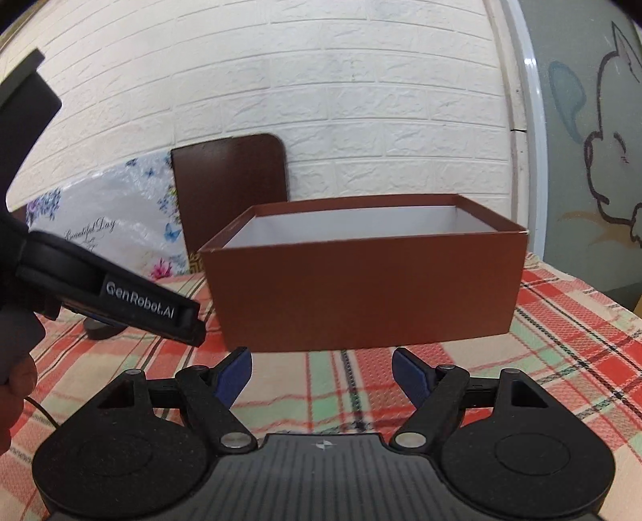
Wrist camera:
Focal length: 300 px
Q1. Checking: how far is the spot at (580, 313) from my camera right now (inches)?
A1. 9.6 inches

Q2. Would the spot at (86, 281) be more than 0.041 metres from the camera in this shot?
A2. yes

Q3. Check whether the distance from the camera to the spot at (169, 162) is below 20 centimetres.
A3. no

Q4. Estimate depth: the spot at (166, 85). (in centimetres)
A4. 42.8 centimetres

